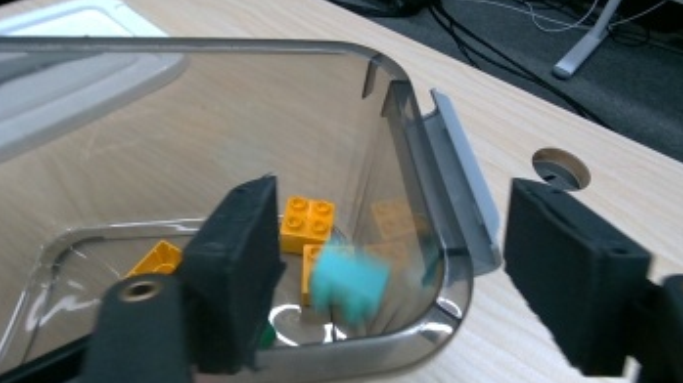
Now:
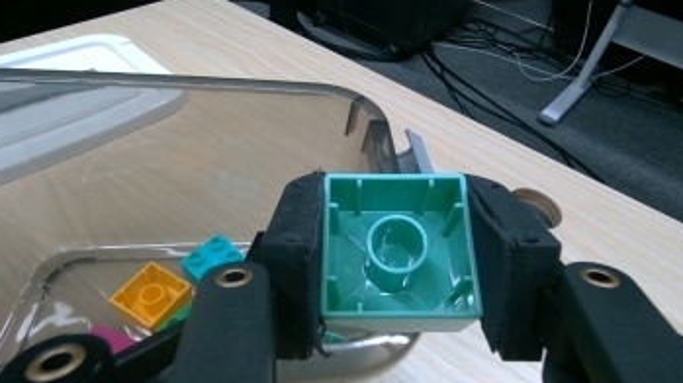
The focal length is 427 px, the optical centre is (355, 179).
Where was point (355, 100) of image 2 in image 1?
[372, 58]
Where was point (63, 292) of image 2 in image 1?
[74, 273]
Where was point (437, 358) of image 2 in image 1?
[466, 331]
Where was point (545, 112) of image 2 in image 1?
[559, 65]
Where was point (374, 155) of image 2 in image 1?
[397, 119]
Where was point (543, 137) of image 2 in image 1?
[557, 92]
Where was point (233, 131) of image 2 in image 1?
[240, 98]
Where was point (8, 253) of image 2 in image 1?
[13, 235]
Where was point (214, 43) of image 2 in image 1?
[213, 3]
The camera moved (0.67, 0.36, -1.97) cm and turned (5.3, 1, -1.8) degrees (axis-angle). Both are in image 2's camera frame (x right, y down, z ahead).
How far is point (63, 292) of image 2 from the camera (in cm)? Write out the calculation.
Same point in image 1: (74, 273)
Lens distortion: small
With the camera's turn undone = (74, 273) rotated by (-5.3, -1, 1.8) degrees = (53, 307)
Parallax in y = 307 - 292 = 15 px
Pixels from centre = 307 - 179 = 128 px
Depth = (focal length · move down - pixels from centre · move ahead) / parallax = (427 · 0.36 - 128 · (-1.97)) / 15 = (153.72 - (-252.16)) / 15 = 405.88 / 15 = 27.1 cm
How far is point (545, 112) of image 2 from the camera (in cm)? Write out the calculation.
Same point in image 1: (559, 65)
Lens distortion: small
With the camera's turn undone = (559, 65) rotated by (-5.3, -1, 1.8) degrees = (549, 113)
Parallax in x = 549 - 545 = 4 px, too small to triangulate
Estimated depth ≈ 165.3 cm
